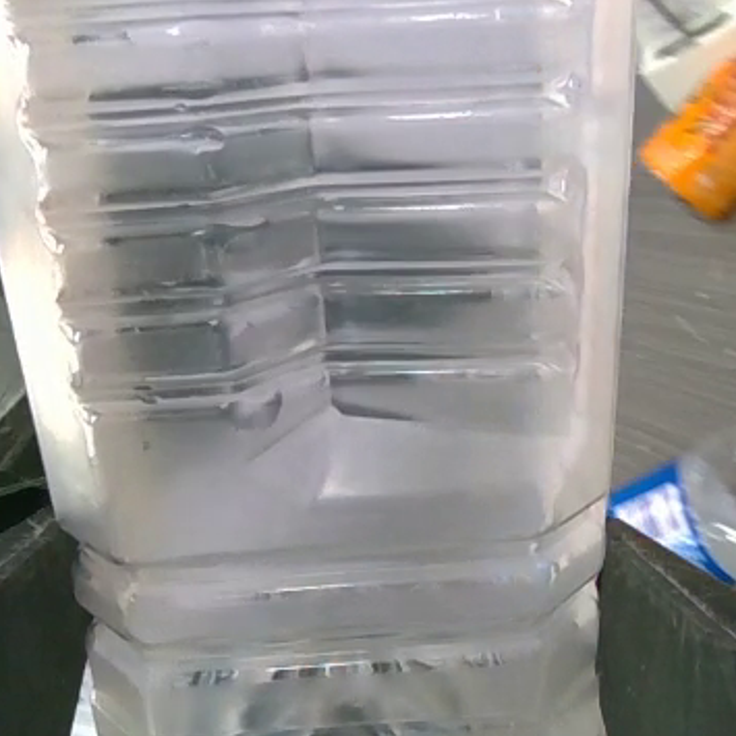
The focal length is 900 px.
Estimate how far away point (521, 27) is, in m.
0.10
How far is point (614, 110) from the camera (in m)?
0.10
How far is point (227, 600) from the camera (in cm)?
11.8
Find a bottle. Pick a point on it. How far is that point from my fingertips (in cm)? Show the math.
Where the fingertips would meet: at (340, 531), depth: about 14.9 cm
Bottle: at (301, 117), depth: about 10.0 cm
Forward = object depth - fingertip depth = 10.0 - 14.9 = -4.9 cm
Right of the fingertips: about -0.3 cm
Down from the fingertips: about -5.2 cm
Straight-line distance = sqrt(forward^2 + right^2 + down^2) = sqrt((-4.9)^2 + (-0.3)^2 + (-5.2)^2) = 7.2 cm
